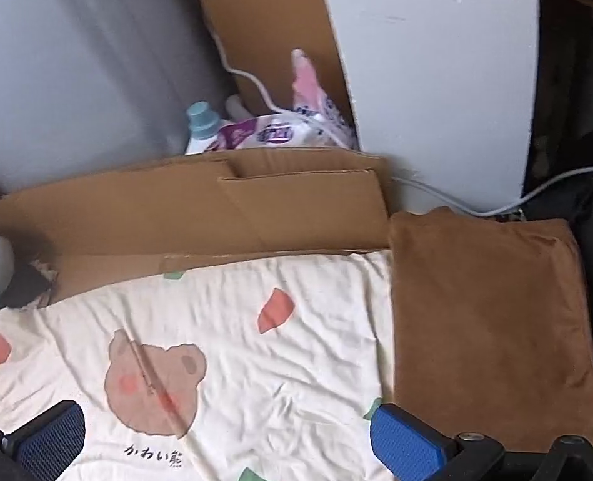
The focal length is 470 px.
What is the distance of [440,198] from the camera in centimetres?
67.8

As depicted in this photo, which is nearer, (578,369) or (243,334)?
(578,369)

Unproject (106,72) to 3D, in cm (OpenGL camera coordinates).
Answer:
(-28.0, 26.5, -64.1)

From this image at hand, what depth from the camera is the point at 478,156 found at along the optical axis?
60.7cm

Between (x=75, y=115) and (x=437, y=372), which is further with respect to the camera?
(x=75, y=115)

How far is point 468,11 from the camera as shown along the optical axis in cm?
44.4

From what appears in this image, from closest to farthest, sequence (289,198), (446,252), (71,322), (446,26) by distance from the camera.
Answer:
(446,26) < (446,252) < (289,198) < (71,322)

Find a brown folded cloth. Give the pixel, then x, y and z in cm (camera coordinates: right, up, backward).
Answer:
(490, 330), at (23.5, -10.0, -51.9)

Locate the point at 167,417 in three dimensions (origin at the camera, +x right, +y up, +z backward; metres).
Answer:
(-0.194, -0.269, -0.657)

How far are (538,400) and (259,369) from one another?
40.3 cm

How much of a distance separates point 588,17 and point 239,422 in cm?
78.1

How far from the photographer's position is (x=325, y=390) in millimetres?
634

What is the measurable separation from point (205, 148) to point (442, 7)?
0.441 m

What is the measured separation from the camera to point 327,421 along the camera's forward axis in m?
0.605

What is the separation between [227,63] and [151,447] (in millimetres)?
715

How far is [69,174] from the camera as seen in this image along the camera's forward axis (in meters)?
0.807

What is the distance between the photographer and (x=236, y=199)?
0.702 m

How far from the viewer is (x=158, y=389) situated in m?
0.692
